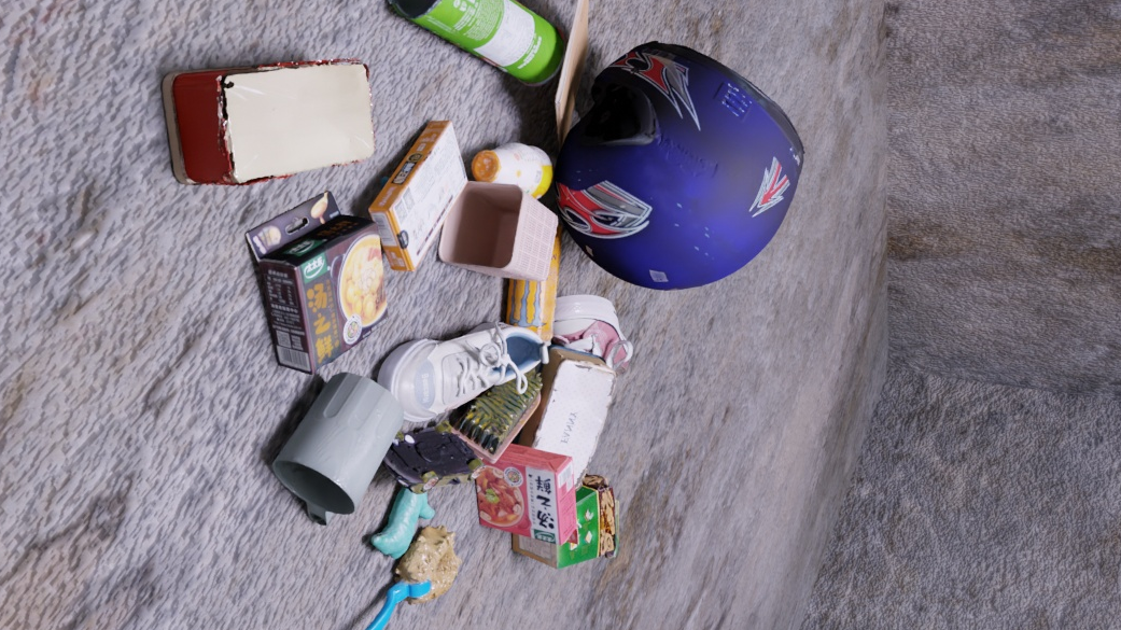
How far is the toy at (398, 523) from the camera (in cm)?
105.0
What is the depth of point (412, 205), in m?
0.954
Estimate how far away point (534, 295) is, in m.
1.144
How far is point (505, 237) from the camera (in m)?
1.028
